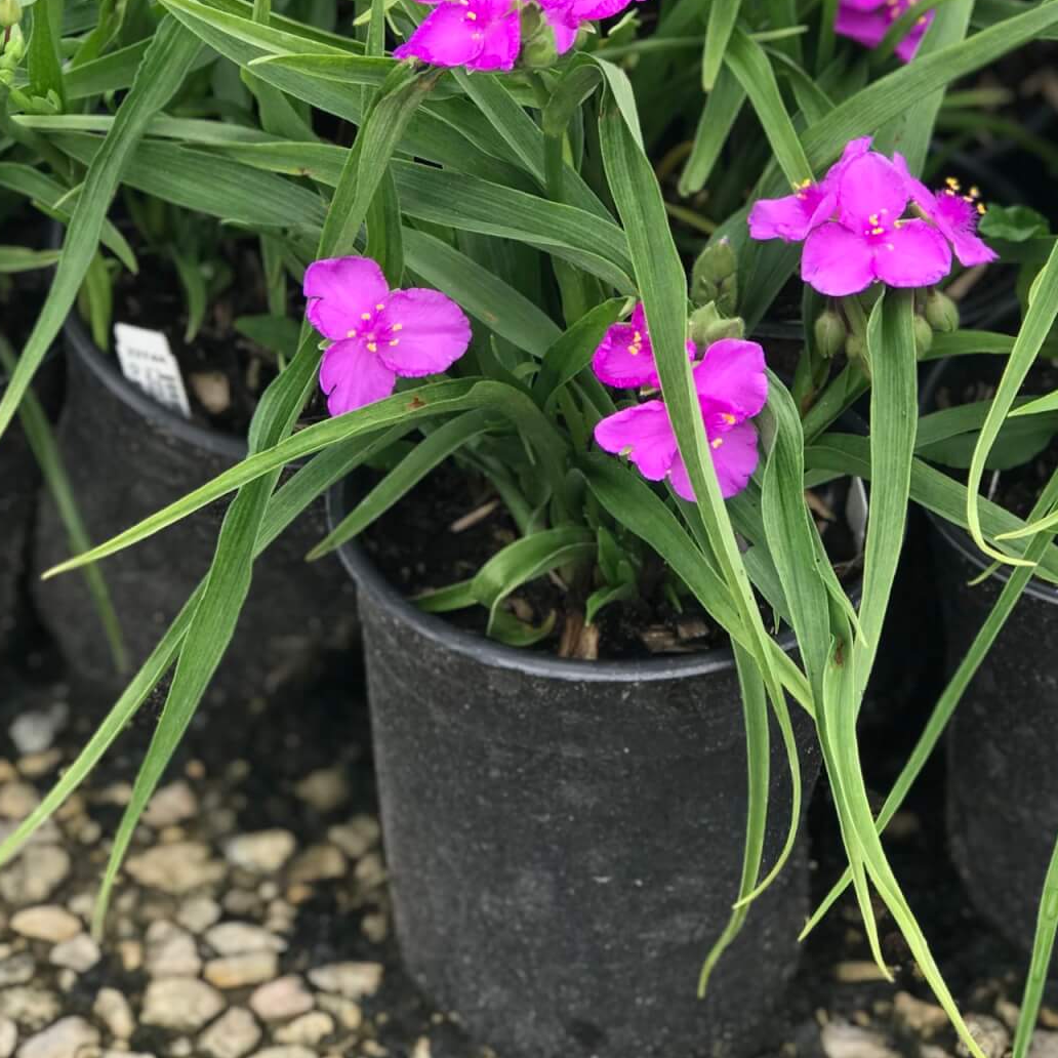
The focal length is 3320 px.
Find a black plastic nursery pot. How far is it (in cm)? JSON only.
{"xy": [572, 843], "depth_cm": 114.4}
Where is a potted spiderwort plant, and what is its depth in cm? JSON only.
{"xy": [544, 458], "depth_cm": 111.8}
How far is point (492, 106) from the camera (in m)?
1.072
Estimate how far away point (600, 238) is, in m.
1.071
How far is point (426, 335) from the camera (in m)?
1.062
